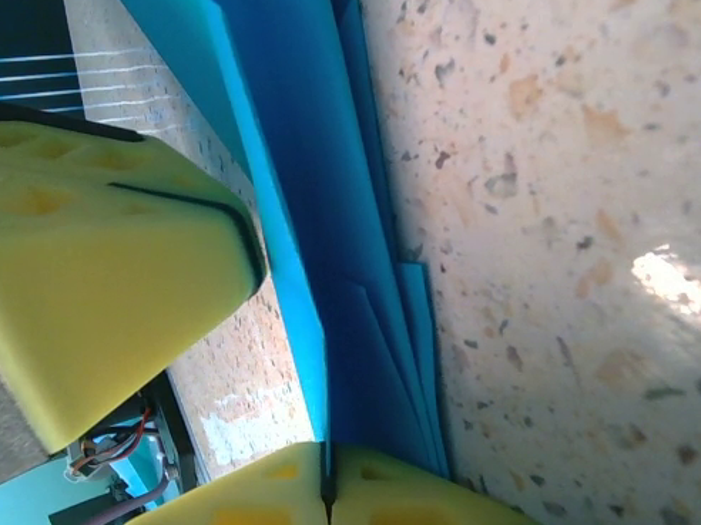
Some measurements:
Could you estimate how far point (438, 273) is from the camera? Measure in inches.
~2.8 in.

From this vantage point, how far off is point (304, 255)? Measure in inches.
~3.5 in.

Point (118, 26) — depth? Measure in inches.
~9.6 in.

